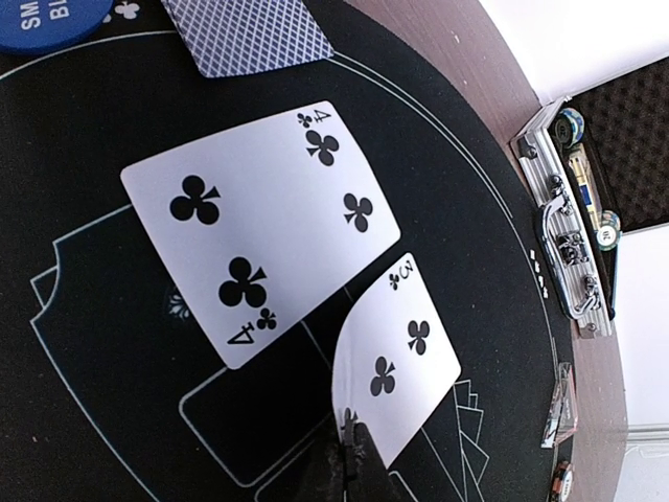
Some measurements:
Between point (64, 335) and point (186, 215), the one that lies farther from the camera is point (186, 215).
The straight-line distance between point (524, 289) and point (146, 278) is 8.3 in.
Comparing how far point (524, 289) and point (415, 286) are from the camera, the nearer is point (415, 286).
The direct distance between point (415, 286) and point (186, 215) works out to 3.6 in.
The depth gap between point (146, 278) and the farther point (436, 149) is 3.7 in.
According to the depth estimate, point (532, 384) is 7.6 in from the camera.
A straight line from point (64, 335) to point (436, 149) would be 6.9 in long.
